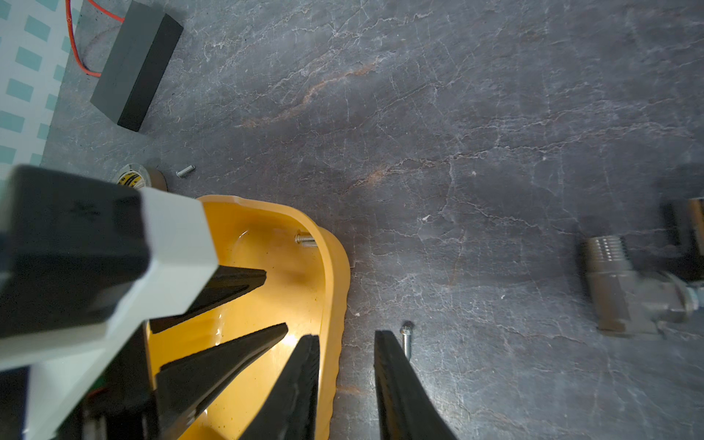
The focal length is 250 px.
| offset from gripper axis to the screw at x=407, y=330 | Right by 4.5 centimetres and down by 7.2 centimetres. |
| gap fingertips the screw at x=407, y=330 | 11.0 centimetres. |
